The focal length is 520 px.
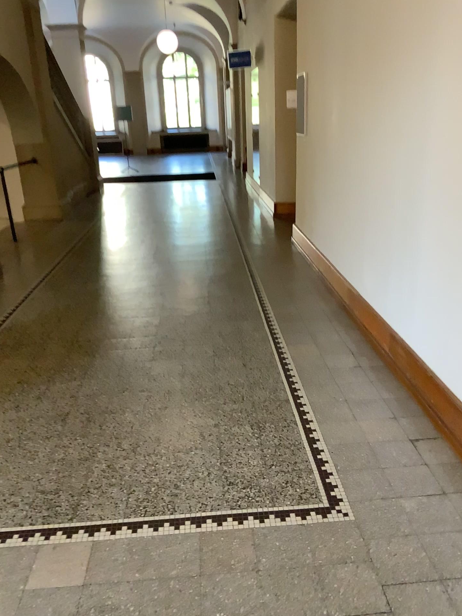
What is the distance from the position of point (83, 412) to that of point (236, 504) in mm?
1116

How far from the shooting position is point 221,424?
2.67 meters

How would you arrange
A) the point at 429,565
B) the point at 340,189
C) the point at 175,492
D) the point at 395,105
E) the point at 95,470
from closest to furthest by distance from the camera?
the point at 429,565, the point at 175,492, the point at 95,470, the point at 395,105, the point at 340,189

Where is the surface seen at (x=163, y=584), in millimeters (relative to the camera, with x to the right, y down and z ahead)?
(-230, 939, 1761)

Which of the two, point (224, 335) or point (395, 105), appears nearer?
point (395, 105)

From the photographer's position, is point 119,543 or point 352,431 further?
point 352,431

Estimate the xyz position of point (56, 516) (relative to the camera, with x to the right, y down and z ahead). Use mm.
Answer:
(-699, 838, 2077)

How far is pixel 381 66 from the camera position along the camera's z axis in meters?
3.05

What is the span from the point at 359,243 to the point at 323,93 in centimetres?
162

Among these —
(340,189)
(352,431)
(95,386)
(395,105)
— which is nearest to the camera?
(352,431)

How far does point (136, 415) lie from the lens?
2.78m

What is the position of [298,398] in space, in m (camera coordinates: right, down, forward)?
(0.38, 0.50, 2.87)

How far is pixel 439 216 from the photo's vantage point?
8.04ft

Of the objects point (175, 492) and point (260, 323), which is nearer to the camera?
point (175, 492)

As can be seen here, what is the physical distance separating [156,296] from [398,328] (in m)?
2.25

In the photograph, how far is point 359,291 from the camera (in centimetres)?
387

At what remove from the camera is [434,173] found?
8.11ft

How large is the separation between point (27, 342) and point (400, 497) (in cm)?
279

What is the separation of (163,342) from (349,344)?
130 cm

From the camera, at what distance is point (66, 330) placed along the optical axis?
3.95m

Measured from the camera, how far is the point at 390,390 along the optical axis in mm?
2896

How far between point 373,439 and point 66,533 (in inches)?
56.0

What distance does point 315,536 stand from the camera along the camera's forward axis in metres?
1.93
